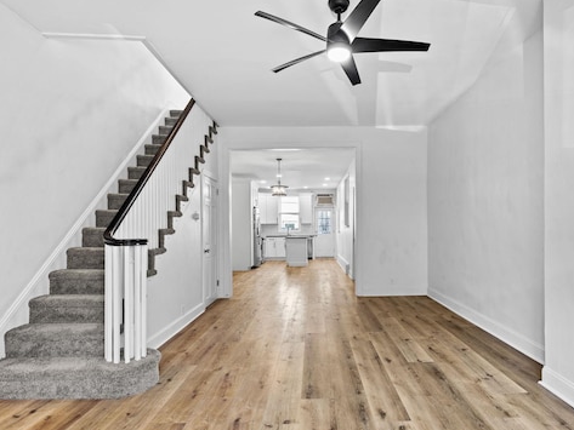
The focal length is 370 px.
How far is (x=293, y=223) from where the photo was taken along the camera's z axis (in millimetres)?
14142

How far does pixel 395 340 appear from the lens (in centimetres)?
358

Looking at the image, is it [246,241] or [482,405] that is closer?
[482,405]

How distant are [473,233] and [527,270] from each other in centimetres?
112

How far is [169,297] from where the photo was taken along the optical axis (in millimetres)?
4039

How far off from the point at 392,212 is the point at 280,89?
109 inches

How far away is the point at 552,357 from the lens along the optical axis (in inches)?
93.2

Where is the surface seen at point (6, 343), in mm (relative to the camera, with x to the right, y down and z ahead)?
(-2074, 963, 2925)

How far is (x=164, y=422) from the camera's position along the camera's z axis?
224 centimetres

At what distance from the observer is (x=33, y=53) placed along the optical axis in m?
3.28

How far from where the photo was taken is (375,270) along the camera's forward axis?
5.87 m

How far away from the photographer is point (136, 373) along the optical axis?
266cm

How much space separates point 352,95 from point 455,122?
145 centimetres

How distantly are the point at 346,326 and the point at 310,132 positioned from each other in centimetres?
320

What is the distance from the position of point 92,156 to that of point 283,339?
2831mm

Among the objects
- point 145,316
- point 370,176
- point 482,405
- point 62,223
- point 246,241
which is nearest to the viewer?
point 482,405

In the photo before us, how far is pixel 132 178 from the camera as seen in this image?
480 centimetres

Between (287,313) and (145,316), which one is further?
(287,313)

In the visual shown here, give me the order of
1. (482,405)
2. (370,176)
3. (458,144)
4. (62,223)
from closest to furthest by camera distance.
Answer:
1. (482,405)
2. (62,223)
3. (458,144)
4. (370,176)

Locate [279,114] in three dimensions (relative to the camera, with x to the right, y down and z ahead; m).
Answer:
(-0.09, -1.45, 5.35)

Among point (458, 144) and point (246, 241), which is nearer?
point (458, 144)

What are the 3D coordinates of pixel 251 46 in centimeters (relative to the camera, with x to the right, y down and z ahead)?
(-31, -153, 340)

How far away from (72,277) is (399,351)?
2986 millimetres
